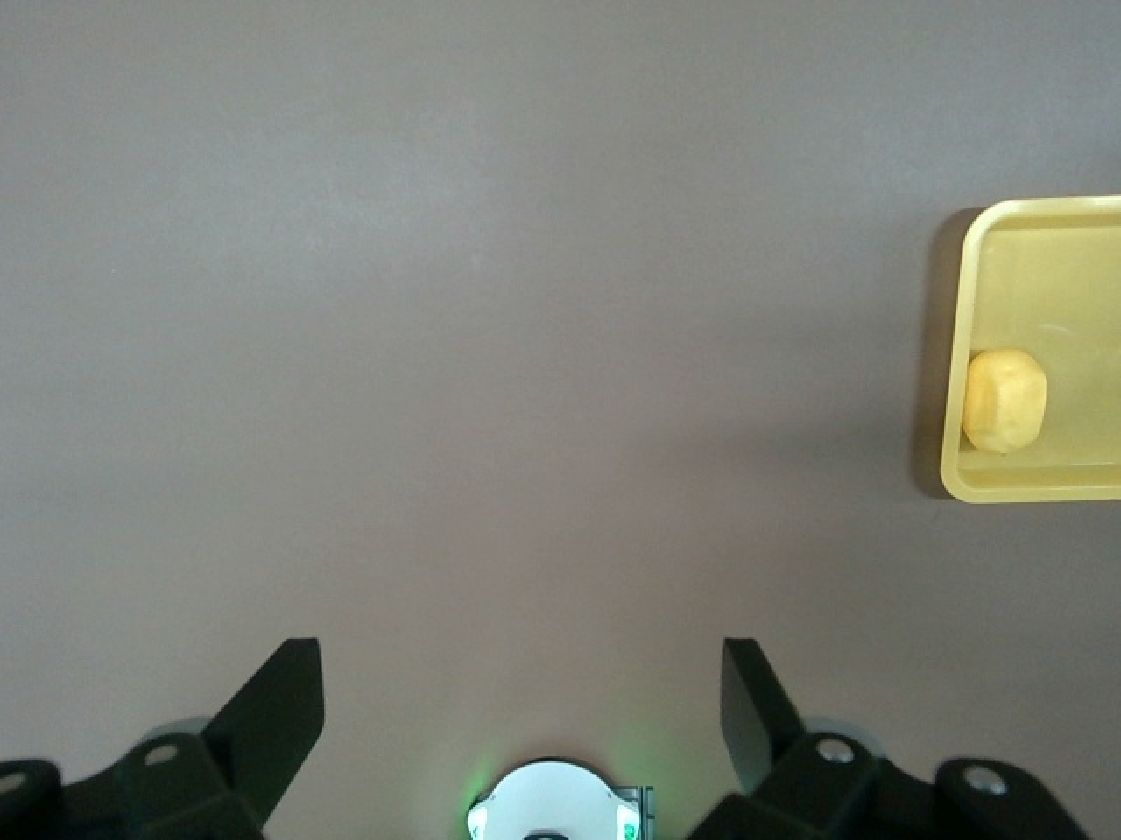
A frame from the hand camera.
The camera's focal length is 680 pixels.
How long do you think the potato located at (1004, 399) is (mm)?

About 92 millimeters

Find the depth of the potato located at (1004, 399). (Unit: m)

About 0.572 meters

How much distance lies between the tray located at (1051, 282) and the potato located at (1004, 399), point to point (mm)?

About 117 millimeters

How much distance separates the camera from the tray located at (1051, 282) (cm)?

About 58.7 centimeters

